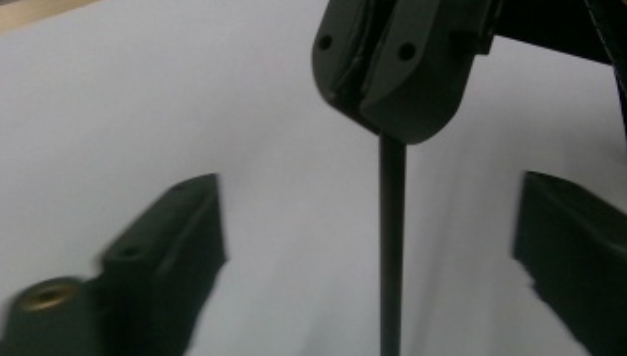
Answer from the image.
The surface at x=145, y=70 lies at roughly 32.3 cm from the camera.
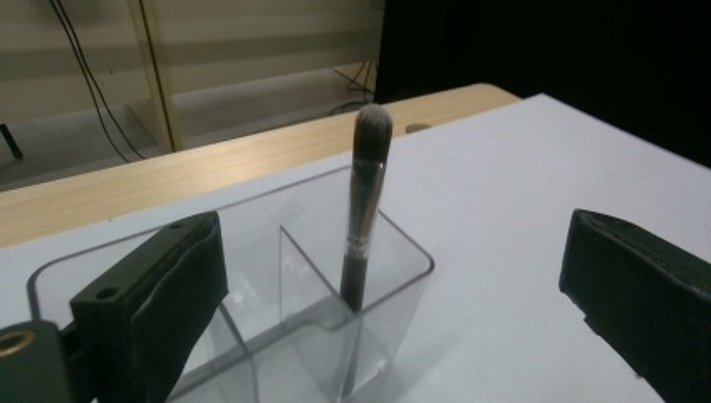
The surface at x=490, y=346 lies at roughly 22.2 cm from the camera.
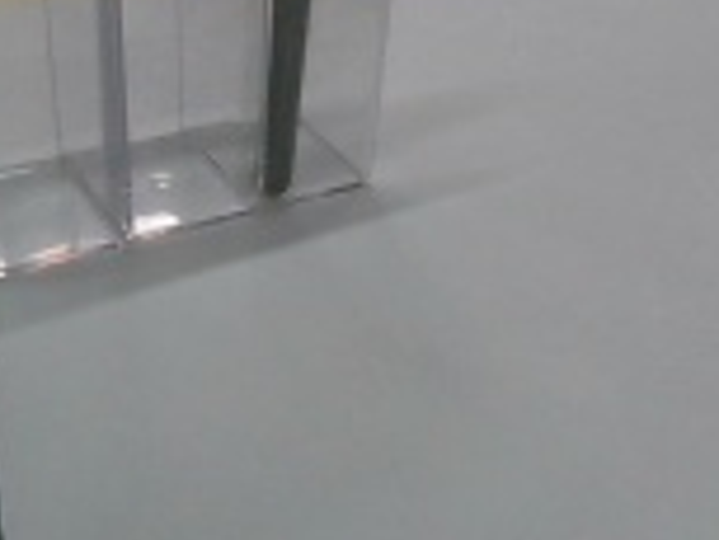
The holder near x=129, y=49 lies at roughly 25.6 cm from the camera.
